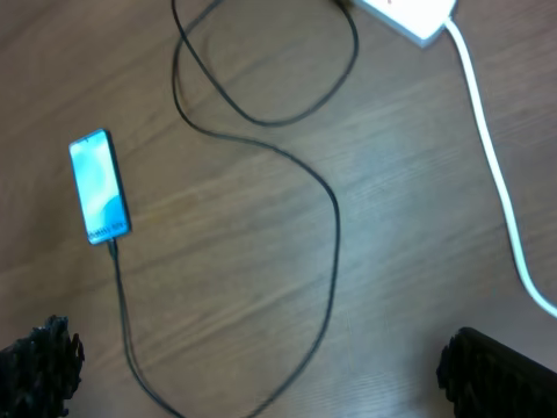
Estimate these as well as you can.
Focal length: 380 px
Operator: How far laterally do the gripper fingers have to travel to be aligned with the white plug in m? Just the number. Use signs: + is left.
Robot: -0.153
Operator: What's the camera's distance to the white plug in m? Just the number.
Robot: 0.396
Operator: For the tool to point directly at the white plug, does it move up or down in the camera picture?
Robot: up
